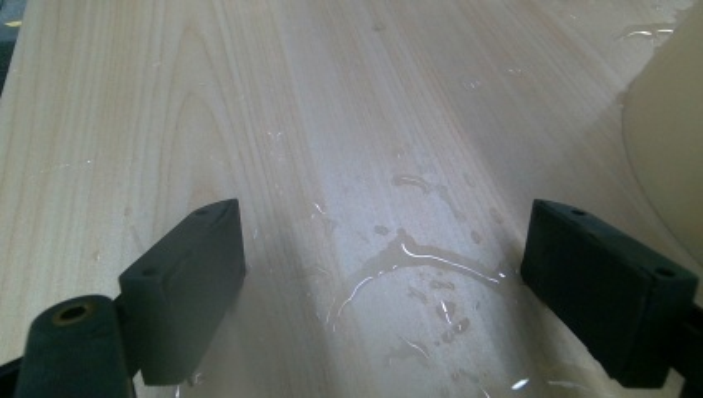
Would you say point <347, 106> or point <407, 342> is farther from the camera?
point <347, 106>
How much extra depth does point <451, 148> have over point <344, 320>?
By about 27 millimeters.
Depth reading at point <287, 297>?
I'd say 100 millimeters.
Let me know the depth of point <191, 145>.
125 millimeters from the camera.
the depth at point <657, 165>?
Around 109 millimeters.
